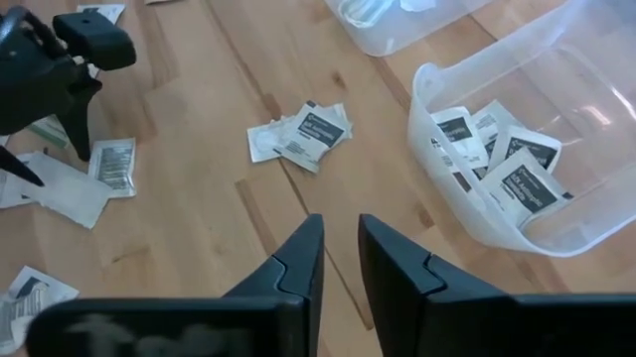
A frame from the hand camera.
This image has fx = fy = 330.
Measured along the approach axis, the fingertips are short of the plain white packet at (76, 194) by 169 mm.
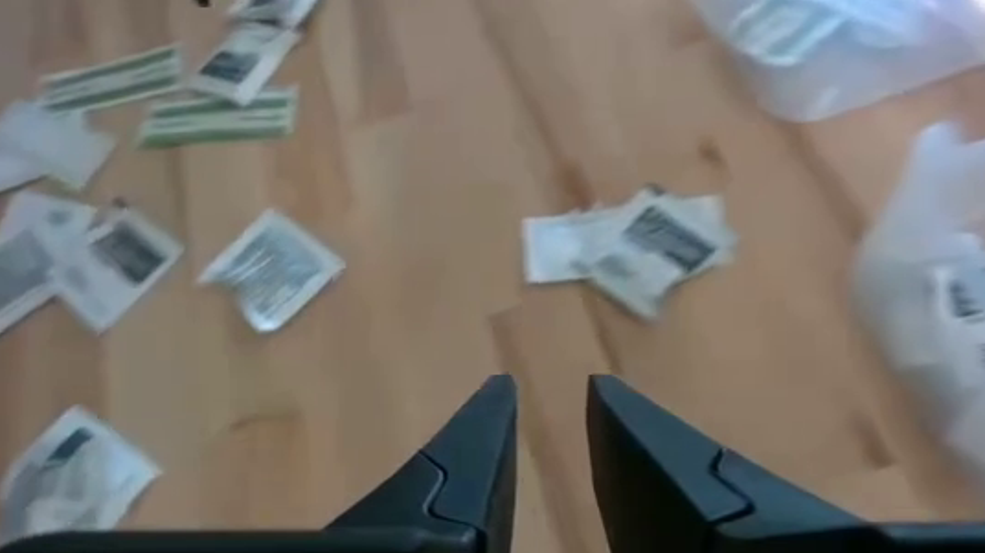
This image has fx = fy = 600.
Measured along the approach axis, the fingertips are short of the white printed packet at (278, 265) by 180 mm.
